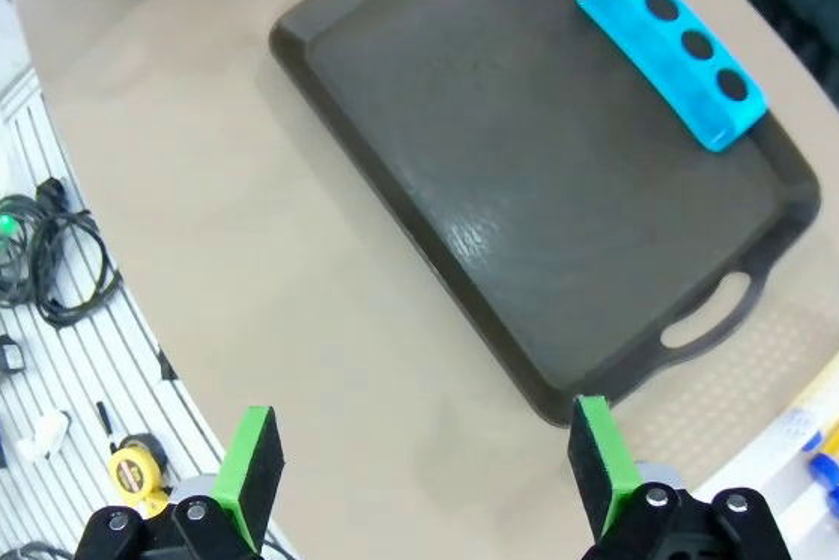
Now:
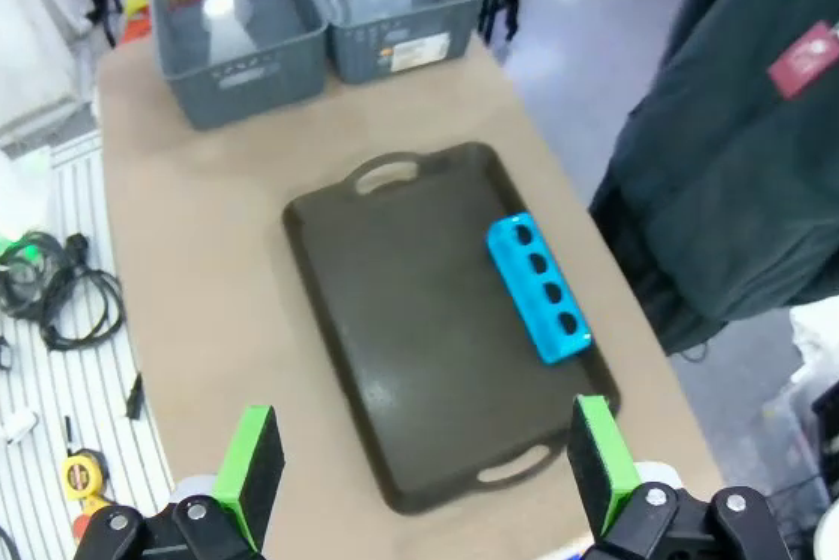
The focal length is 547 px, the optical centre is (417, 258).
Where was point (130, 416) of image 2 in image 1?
[168, 377]
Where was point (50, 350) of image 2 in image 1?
[58, 328]
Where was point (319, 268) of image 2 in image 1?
[344, 99]
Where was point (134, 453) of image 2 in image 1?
[188, 421]
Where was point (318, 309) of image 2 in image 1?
[358, 155]
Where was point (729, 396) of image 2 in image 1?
out of view
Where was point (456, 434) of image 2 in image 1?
[611, 285]
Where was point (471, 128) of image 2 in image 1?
out of view
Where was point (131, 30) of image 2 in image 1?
out of view
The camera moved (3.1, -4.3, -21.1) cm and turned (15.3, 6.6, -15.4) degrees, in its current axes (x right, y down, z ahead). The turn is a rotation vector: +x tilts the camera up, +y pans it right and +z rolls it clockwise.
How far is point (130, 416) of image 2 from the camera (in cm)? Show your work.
Same point in image 1: (168, 377)
Lens distortion: too large to triangulate
Depth ~ 67.2 cm
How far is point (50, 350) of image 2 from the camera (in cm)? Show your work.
Same point in image 1: (58, 328)
Lens distortion: too large to triangulate
Depth ~ 70.4 cm
